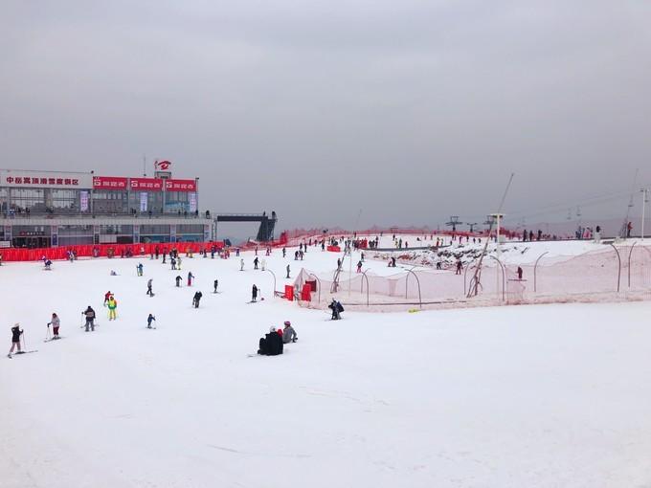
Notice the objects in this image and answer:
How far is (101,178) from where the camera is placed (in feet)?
228

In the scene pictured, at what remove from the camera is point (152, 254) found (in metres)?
55.5

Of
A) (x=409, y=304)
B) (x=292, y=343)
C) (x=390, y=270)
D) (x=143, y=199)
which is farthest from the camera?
(x=143, y=199)

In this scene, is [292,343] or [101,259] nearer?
[292,343]

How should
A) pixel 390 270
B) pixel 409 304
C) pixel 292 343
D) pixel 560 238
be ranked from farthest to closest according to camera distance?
pixel 560 238
pixel 390 270
pixel 409 304
pixel 292 343

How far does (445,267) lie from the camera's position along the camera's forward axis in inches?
1948

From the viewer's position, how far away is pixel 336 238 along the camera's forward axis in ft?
235

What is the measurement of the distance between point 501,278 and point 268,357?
16.1m

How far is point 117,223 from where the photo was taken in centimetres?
6631

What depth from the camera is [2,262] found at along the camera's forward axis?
163 feet

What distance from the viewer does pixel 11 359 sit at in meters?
19.9

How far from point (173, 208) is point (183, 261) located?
2322cm

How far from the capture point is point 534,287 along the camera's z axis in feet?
82.4

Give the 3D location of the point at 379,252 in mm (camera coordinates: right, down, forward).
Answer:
(6035, 908, 60531)

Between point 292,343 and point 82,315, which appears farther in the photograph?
point 82,315

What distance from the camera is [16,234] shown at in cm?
6028

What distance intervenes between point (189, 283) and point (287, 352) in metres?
21.9

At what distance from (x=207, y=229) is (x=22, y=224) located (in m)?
21.8

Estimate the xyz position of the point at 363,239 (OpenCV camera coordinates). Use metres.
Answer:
(4.91, -0.56, 70.50)

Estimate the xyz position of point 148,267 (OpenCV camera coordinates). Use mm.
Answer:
(-15709, 2086, 48250)

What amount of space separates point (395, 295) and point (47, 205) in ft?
175

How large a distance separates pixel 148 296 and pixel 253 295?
7.41m

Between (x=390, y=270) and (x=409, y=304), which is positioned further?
(x=390, y=270)
